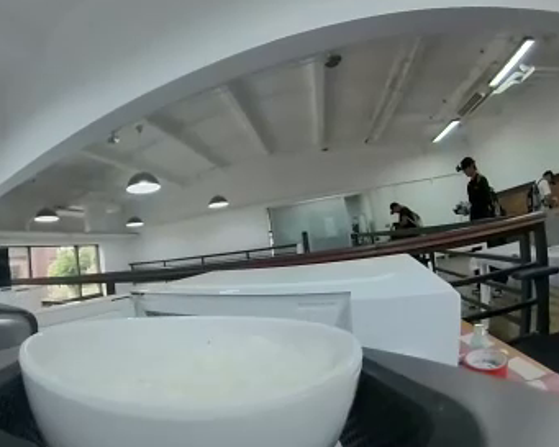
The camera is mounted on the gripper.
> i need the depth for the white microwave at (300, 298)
About 27.2 centimeters.
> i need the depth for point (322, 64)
About 341.7 centimeters.
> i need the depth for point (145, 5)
About 138.4 centimeters.
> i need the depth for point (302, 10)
About 123.0 centimeters.
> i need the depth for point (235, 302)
About 29.7 centimeters.
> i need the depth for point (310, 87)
About 417.9 centimeters.
